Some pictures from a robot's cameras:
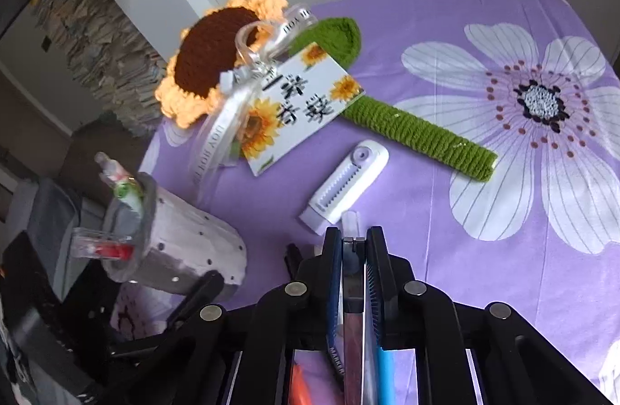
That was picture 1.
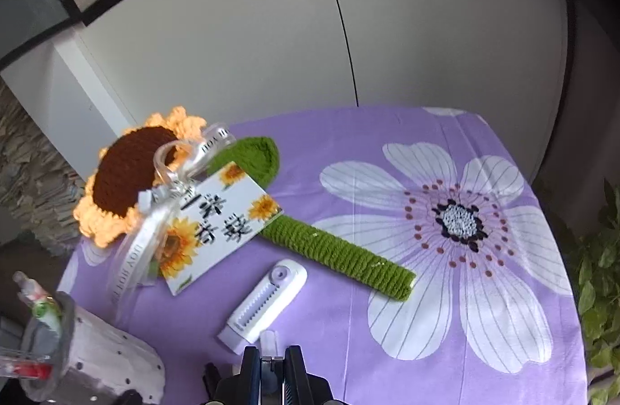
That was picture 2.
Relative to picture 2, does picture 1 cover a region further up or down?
Down.
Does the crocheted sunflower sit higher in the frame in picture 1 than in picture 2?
Yes.
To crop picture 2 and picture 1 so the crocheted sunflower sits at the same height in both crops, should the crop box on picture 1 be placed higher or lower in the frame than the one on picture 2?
Higher.
